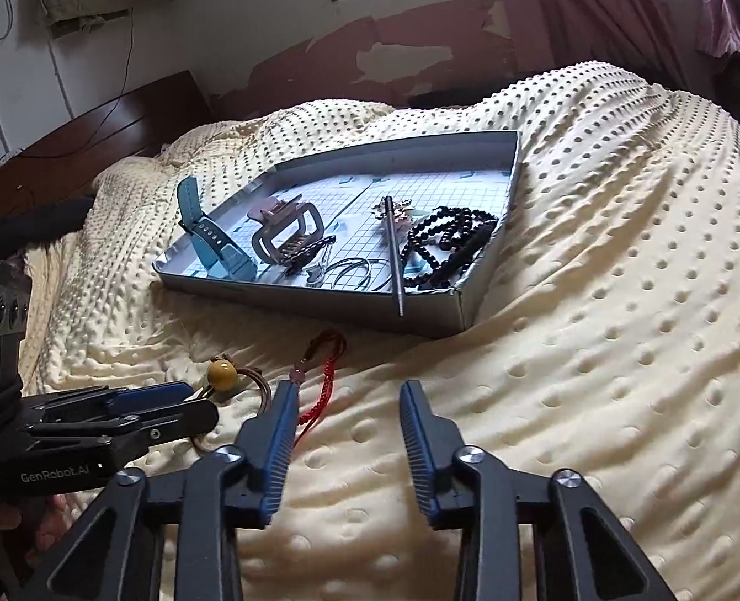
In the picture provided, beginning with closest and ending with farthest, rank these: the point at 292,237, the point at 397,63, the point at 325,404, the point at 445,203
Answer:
the point at 325,404 → the point at 445,203 → the point at 292,237 → the point at 397,63

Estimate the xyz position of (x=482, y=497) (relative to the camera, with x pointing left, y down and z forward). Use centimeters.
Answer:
(-2.6, 4.3, 6.3)

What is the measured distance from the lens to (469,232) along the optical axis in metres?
0.176

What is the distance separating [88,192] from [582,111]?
1.251m

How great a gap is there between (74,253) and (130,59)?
1168 mm

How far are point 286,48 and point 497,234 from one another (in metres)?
1.471

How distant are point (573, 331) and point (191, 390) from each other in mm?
218

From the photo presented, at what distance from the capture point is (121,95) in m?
0.989

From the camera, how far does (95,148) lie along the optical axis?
3.105ft

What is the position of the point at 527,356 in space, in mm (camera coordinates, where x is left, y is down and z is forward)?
(-69, 24, 135)

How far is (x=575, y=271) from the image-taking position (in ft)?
0.520

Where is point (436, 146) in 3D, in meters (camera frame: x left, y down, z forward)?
(-0.073, -0.164, 0.332)

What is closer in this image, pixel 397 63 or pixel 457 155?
pixel 457 155

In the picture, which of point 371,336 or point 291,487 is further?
point 371,336

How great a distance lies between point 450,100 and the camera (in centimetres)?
106.9

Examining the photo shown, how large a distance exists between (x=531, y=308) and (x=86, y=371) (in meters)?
0.353

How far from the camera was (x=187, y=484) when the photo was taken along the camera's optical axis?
6.1cm

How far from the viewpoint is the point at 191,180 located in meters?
0.223

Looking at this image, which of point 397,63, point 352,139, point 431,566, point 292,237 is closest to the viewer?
point 431,566

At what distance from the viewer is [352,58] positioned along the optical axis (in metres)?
1.083

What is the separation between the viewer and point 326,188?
377mm

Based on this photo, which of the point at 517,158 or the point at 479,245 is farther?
the point at 517,158

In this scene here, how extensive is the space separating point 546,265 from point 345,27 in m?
1.329
